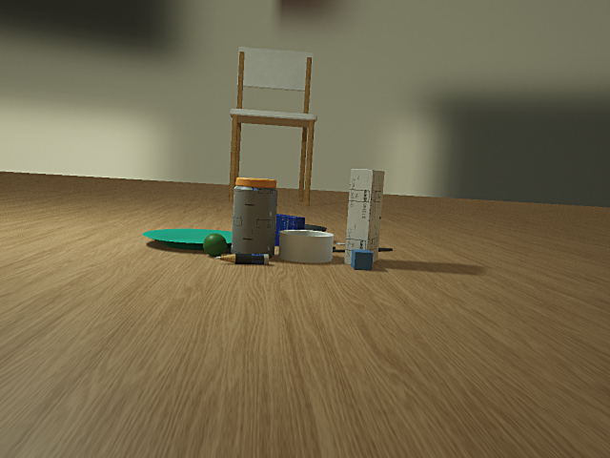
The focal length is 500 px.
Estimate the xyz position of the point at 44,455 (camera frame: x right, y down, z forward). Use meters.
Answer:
(-0.140, 0.122, 0.268)

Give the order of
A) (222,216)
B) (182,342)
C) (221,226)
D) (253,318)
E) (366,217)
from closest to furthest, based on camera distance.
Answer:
(182,342)
(253,318)
(366,217)
(221,226)
(222,216)

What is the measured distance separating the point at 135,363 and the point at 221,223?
3.562ft

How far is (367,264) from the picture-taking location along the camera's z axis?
867mm

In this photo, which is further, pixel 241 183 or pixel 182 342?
pixel 241 183

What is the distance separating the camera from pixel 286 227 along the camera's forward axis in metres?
1.066

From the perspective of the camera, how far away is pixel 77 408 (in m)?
0.321

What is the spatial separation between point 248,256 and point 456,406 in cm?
53.8

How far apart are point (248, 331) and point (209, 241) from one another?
0.417 meters

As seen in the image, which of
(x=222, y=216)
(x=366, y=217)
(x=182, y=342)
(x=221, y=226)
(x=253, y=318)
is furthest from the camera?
(x=222, y=216)

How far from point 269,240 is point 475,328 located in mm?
444

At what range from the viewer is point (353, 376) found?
0.401 m

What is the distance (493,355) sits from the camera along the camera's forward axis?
1.547 feet

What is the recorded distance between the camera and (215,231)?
1.137 m

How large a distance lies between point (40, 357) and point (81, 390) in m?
0.079

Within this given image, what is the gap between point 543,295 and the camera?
754 mm

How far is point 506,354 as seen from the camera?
0.476 meters

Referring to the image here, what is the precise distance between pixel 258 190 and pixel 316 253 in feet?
0.509

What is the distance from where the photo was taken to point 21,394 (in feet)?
1.100

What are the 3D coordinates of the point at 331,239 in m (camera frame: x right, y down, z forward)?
(0.049, 0.020, 0.932)

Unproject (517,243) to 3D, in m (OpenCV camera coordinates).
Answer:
(0.608, 0.042, 1.430)
